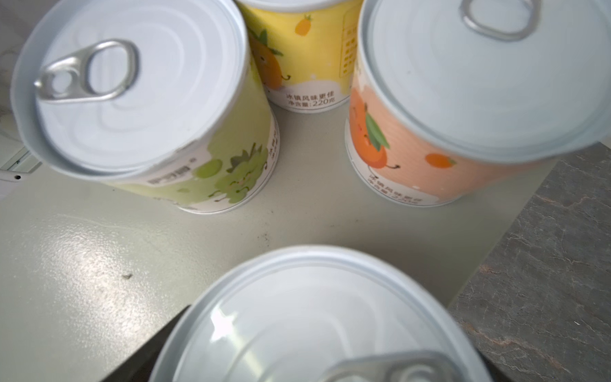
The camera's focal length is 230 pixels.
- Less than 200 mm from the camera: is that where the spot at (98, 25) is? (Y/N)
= Y.
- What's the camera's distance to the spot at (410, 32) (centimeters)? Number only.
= 7.0
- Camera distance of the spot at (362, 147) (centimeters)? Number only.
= 9.7
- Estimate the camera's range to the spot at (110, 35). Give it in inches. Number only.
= 3.1
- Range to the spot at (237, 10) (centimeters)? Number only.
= 7.6
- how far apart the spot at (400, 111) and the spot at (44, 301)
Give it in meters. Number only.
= 0.185
